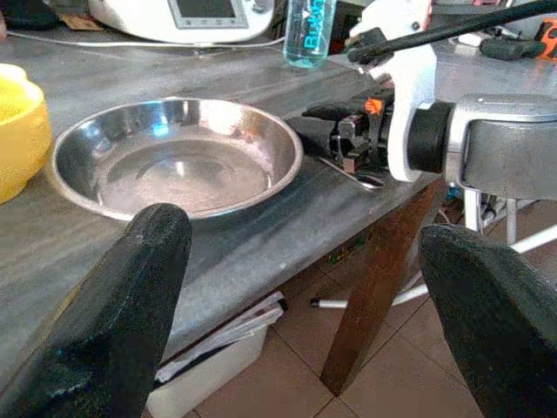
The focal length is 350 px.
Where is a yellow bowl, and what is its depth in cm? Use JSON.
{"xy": [18, 131], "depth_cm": 19.0}
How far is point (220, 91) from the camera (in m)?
0.419
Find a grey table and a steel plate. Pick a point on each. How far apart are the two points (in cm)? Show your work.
Grey table: pixel (260, 235), depth ~ 22.2 cm
Steel plate: pixel (175, 157), depth ~ 27.2 cm
Offset in the image plane ~ 8.9 cm
Depth offset = 27.2 - 22.2 = 5.0 cm
Distance = sqrt(offset in the image plane**2 + depth offset**2) = sqrt(8.9**2 + 5.0**2) = 10.2 cm
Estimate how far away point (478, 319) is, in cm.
7.4
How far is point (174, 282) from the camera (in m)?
0.088
